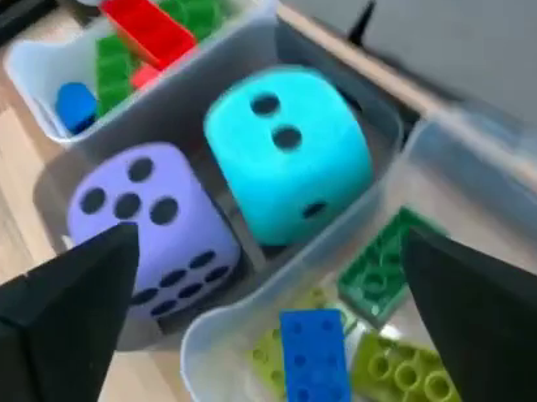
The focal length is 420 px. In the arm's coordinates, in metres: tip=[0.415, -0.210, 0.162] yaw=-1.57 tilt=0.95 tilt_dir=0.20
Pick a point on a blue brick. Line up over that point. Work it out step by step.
Blue brick: pixel (310, 344)
Going straight down, the gripper lands at: (322, 338)
Offset right in the picture ≈ -0.006 m
Offset up in the picture ≈ -0.003 m
Picture right, in the arm's axes = (cos(yaw), sin(yaw)) = (cos(-1.57), sin(-1.57)) = (0.001, -1.000)
Picture up, in the arm's axes = (-sin(yaw), cos(yaw)) = (1.000, 0.001)
Move = offset right × picture right + offset up × picture up = -0.006 × (0.001, -1.000) + (-0.003) × (1.000, 0.001) = (-0.003, 0.006) m
Target = tip + move = (0.415, -0.210) + (-0.003, 0.006) = (0.412, -0.204) m
Length of the move = √((-0.003)² + 0.006²) = 0.007 m
Already lined up (within 0.02 m)? 0.007 < 0.02, so yes
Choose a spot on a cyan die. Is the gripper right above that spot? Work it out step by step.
Cyan die: pixel (291, 156)
Going straight down, the gripper lands at: (322, 338)
Offset right in the picture ≈ -0.003 m
Offset up in the picture ≈ 0.082 m
Picture right, in the arm's axes = (cos(yaw), sin(yaw)) = (cos(-1.57), sin(-1.57)) = (0.001, -1.000)
Picture up, in the arm's axes = (-sin(yaw), cos(yaw)) = (1.000, 0.001)
Move = offset right × picture right + offset up × picture up = -0.003 × (0.001, -1.000) + 0.082 × (1.000, 0.001) = (0.082, 0.003) m
Target = tip + move = (0.415, -0.210) + (0.082, 0.003) = (0.497, -0.207) m
Length of the move = √(0.082² + 0.003²) = 0.082 m
Lined up (within 0.02 m)? 0.082 ≥ 0.02, so no
